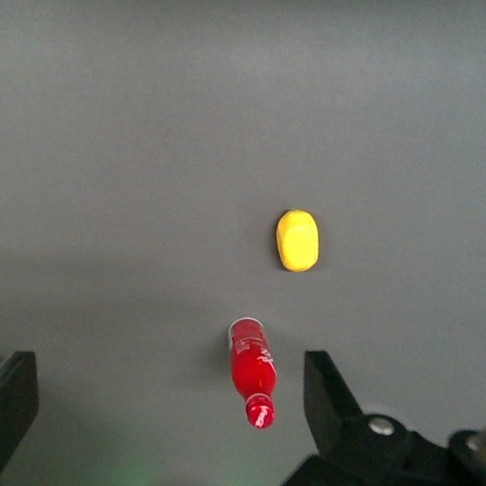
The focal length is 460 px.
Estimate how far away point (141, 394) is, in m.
0.654
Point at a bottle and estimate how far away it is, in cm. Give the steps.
Position in the image: (252, 365)
Opposite edges: (232, 378), (273, 368)
Size in the image = √((273 - 232)² + (378 - 368)²) = 42 px
Actual size ≈ 4.8 cm
Depth = focal length × actual size / size in the image = 460 × 4.8 / 42 = 52.6 cm
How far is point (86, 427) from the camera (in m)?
0.663
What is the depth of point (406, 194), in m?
0.601
